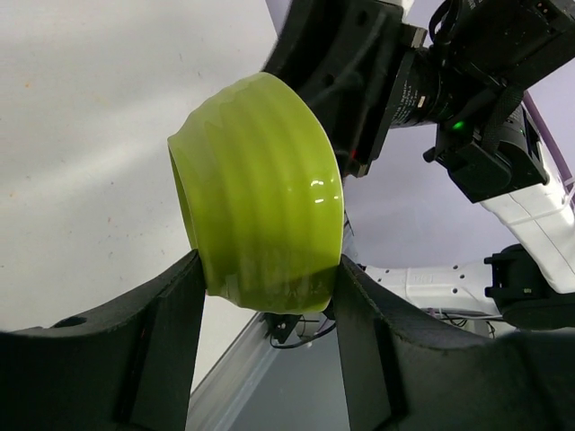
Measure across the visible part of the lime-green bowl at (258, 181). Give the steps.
True size ≈ 9.9 cm
Opposite edges: (234, 83), (288, 312)
Size in pixels = √((288 - 234)² + (312 - 83)²) = 235 px
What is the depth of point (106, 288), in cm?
38.2
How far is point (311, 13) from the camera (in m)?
0.192
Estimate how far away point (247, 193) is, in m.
0.122
